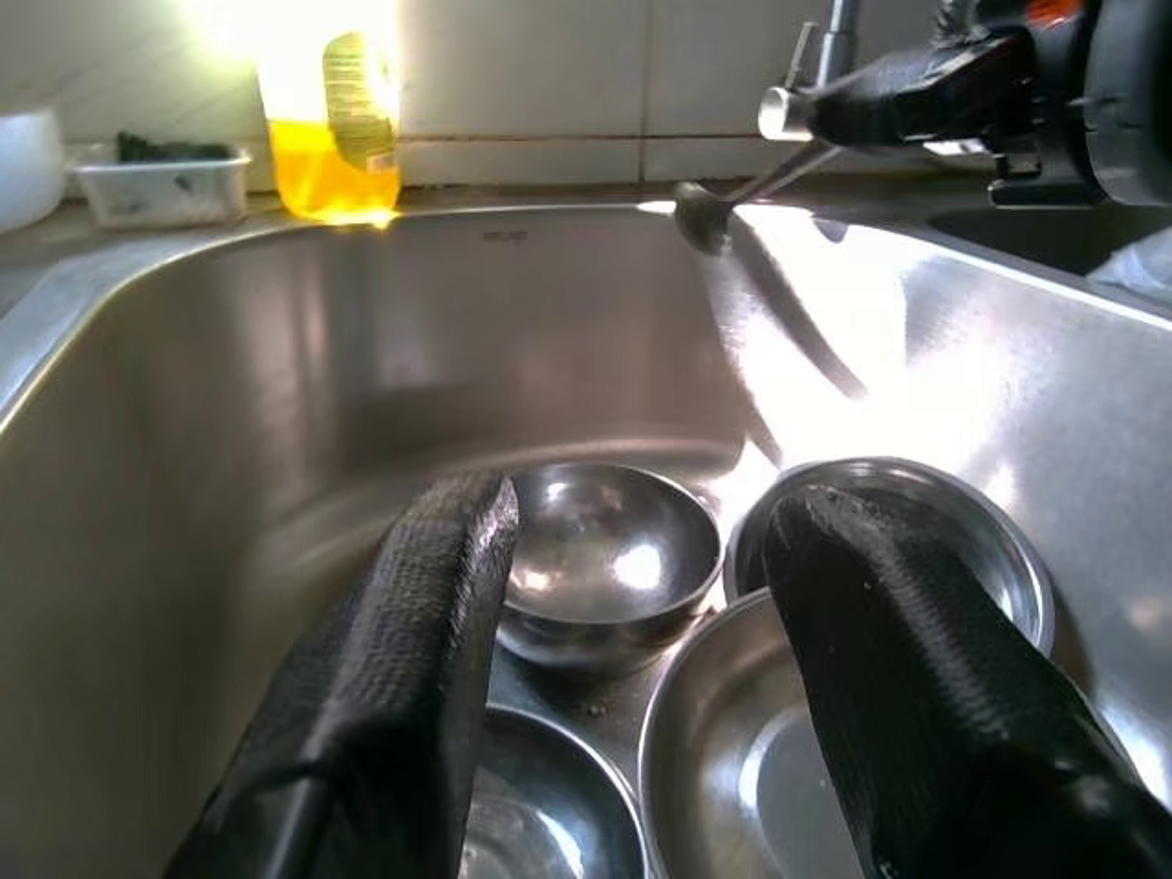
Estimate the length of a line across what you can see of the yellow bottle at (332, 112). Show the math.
True span ≈ 7.3 cm
Endpoints: (266, 115), (396, 111)
Apparent span = sqrt((396 - 266)^2 + (115 - 111)^2) = 130 px
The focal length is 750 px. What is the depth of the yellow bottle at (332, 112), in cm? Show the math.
Depth = focal length * true span / apparent span = 750 * 7.3 / 130 = 42.1 cm
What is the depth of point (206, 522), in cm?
36.4
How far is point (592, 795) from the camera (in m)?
0.32
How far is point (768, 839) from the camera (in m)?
0.31
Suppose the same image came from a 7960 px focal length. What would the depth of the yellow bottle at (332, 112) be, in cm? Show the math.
Depth = focal length * true span / apparent span = 7960 * 7.3 / 130 = 447.0 cm
